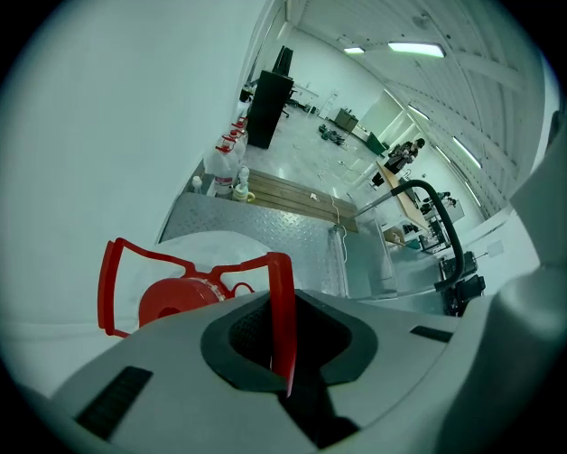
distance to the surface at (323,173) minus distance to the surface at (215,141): 1.23 m
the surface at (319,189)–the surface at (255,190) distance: 1.04 m
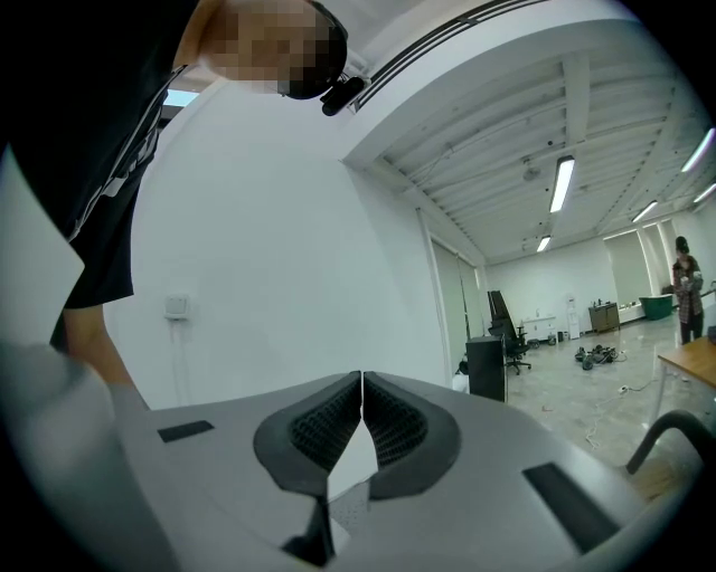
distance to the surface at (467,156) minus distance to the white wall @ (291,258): 0.54 m
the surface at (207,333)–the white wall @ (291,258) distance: 0.46 m
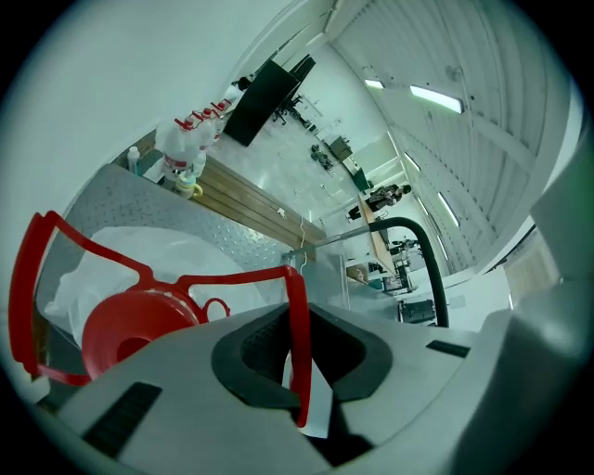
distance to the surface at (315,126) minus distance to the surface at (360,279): 2.26 m
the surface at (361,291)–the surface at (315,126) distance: 5.35 m
